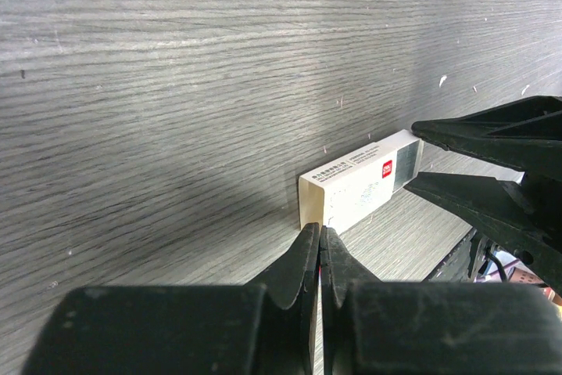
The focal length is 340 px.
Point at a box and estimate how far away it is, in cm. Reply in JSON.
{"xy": [356, 183], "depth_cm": 15.3}
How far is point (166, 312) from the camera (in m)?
0.032
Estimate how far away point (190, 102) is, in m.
0.102
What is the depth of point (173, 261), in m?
0.115
